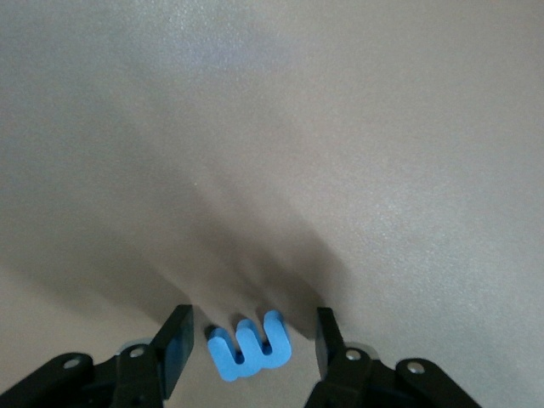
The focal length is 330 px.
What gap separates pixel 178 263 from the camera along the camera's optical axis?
15.1 centimetres

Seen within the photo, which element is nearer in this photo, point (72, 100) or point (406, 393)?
point (406, 393)

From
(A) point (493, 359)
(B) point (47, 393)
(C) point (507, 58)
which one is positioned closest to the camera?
(B) point (47, 393)

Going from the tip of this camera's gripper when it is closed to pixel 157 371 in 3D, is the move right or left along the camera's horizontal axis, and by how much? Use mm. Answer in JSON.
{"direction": "left", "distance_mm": 26}

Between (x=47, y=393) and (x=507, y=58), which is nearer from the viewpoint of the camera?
(x=47, y=393)

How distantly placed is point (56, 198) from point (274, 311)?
0.11 m

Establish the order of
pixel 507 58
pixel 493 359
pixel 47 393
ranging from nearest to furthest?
pixel 47 393, pixel 507 58, pixel 493 359

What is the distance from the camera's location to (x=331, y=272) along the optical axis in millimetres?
151

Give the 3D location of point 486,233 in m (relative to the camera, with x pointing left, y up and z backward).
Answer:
(-0.095, -0.011, -0.146)

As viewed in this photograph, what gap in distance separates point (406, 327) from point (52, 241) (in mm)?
170

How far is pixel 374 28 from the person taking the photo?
13.2 cm

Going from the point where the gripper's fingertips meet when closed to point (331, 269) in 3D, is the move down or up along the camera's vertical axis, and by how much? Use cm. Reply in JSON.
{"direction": "up", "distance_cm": 3.4}

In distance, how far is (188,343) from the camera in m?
0.15

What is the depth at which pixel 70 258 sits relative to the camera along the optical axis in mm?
151

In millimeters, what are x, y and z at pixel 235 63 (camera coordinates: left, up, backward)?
(16, 59, -135)

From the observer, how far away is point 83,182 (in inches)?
5.69

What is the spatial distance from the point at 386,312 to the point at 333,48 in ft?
0.39

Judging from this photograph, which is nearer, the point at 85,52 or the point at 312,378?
the point at 85,52

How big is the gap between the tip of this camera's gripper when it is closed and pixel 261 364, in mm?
17

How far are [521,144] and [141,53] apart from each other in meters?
0.16

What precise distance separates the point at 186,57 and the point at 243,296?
10.7 cm

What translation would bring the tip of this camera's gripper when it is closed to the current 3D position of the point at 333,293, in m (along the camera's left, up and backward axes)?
(-0.038, 0.022, 0.012)

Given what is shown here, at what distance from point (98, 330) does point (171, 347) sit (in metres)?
0.06

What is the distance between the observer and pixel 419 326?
155mm

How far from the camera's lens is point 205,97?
13.7 cm

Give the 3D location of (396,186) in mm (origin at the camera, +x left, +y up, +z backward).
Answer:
(-53, 9, -143)

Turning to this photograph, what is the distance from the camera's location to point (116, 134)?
0.14 metres
